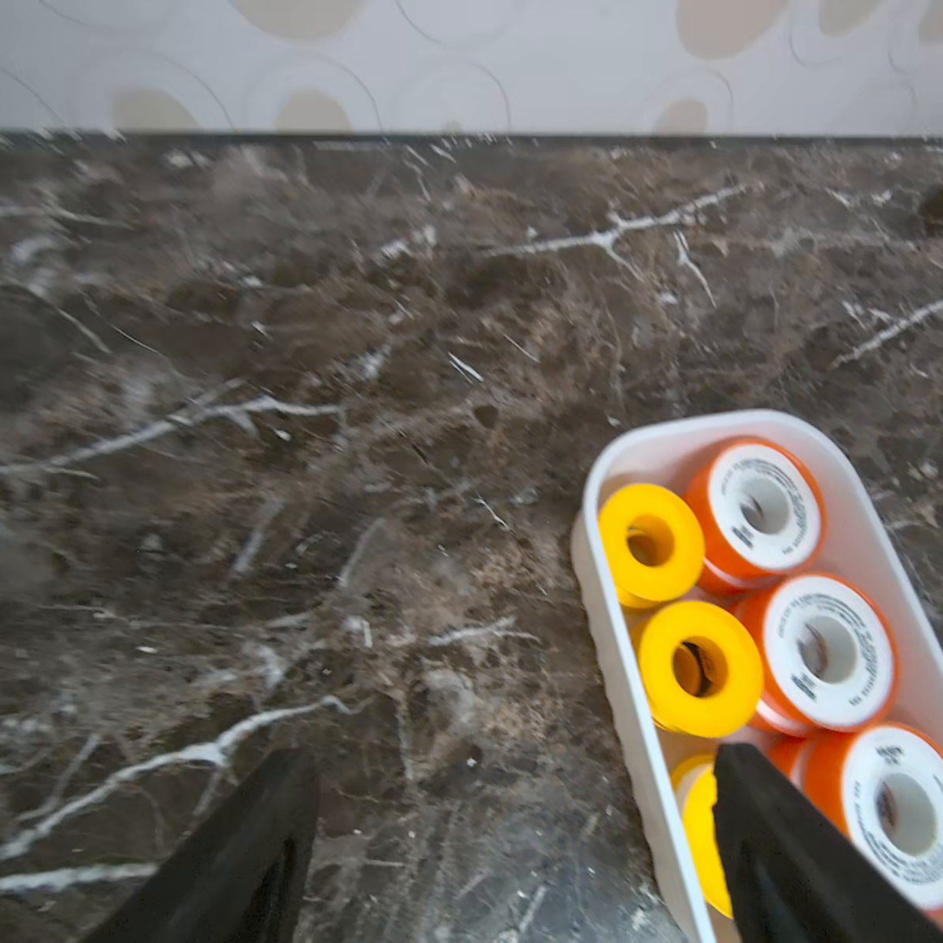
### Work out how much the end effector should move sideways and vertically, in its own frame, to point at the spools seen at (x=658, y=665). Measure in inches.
2.8 right, 4.2 down

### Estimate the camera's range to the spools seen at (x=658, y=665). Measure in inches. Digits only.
10.0

